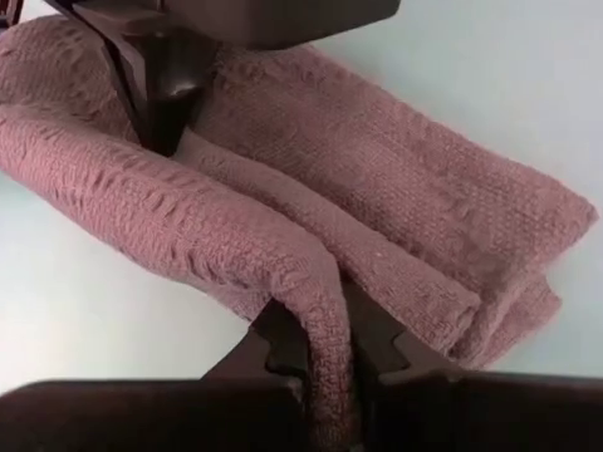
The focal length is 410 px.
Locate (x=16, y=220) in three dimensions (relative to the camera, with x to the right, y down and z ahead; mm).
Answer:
(-166, -3, 223)

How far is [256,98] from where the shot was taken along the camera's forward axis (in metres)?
0.19

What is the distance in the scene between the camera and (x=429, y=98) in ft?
0.59

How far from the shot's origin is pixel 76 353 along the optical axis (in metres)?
0.21

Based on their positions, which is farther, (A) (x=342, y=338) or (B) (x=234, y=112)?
(B) (x=234, y=112)

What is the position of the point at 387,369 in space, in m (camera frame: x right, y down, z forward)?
(0.013, 0.022, 0.063)

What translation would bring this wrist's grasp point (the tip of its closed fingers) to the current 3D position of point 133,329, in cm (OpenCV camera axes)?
(-8.8, 3.4, 9.1)

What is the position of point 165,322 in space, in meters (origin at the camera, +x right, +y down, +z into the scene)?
(-0.068, 0.048, 0.197)

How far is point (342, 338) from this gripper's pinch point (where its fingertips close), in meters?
0.03

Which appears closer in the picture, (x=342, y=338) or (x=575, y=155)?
(x=342, y=338)

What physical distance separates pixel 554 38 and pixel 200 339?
0.20 m

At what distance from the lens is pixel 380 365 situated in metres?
0.06

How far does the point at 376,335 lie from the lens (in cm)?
7.3

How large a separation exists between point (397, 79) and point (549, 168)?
2.81 inches

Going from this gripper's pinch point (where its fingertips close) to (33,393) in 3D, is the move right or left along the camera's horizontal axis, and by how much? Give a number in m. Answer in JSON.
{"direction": "left", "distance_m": 0.025}

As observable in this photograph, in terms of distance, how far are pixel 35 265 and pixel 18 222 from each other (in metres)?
0.03

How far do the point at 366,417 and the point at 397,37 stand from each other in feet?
0.56

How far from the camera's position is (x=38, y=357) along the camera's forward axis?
214mm

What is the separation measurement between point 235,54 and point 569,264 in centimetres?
16.3

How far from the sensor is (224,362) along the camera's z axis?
0.205 feet

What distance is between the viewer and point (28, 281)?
22.2 centimetres

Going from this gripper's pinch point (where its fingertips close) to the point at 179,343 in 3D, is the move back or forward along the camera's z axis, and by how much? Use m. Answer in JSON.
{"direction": "forward", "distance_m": 0.083}

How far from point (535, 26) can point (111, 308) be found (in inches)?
9.21

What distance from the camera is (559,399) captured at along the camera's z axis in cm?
3.6

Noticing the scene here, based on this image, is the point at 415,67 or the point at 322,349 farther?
the point at 415,67
